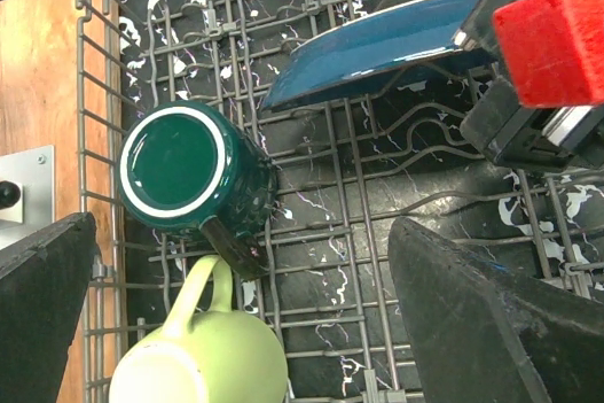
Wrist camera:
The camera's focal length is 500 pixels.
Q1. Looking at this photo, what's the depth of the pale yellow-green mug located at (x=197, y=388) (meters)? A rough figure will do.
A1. 0.24 m

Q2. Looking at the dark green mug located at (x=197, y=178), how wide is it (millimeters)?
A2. 72 mm

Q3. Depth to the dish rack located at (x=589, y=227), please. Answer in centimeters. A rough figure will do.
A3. 30 cm

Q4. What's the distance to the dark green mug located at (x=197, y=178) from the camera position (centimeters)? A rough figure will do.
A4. 29 cm

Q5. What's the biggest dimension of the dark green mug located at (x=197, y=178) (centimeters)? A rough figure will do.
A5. 11 cm

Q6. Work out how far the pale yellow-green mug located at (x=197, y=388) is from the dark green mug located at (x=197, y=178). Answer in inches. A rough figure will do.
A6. 4 in

